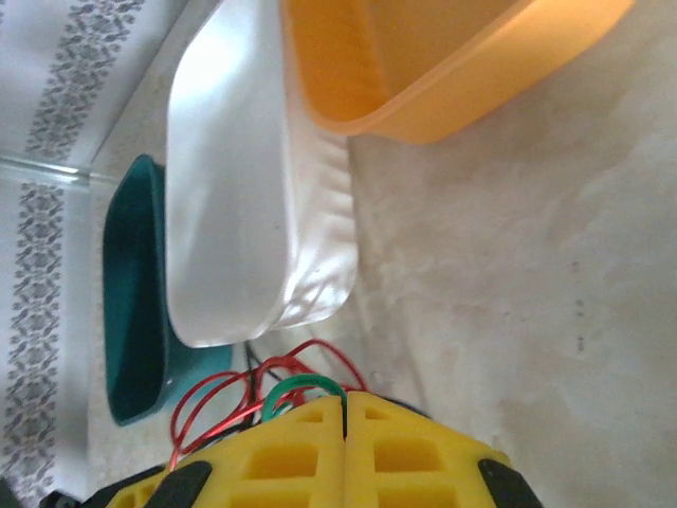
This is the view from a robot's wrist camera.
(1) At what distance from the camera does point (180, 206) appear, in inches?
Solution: 13.6 in
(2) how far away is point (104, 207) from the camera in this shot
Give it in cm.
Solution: 73.2 cm
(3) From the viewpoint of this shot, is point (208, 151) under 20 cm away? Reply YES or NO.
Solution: NO
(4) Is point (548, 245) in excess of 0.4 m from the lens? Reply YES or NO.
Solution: NO
